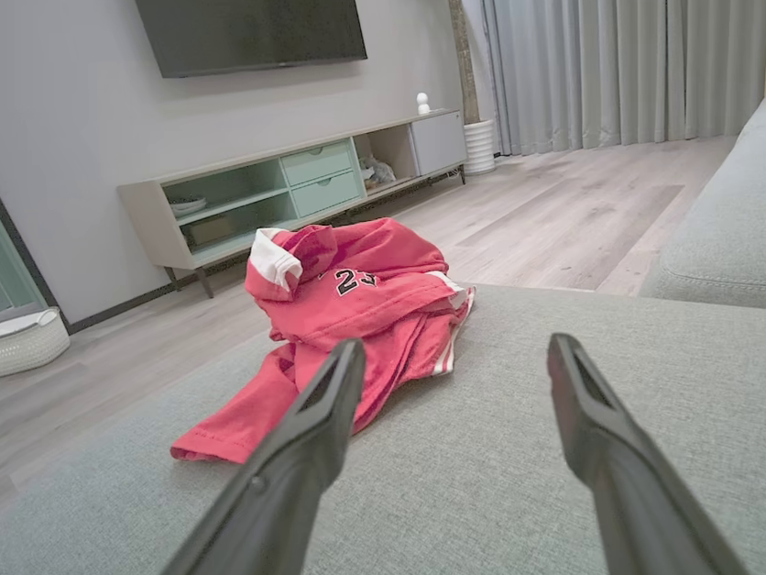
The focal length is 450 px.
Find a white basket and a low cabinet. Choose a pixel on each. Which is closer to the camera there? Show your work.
White basket: pixel (14, 344), depth ≈ 152.5 cm
Low cabinet: pixel (293, 187), depth ≈ 215.5 cm
Depths: 152.5 < 215.5
Closer: white basket
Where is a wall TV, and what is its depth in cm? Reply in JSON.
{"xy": [247, 4], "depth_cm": 211.5}
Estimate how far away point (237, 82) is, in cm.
221.9
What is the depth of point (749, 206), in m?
0.633
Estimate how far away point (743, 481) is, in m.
0.216
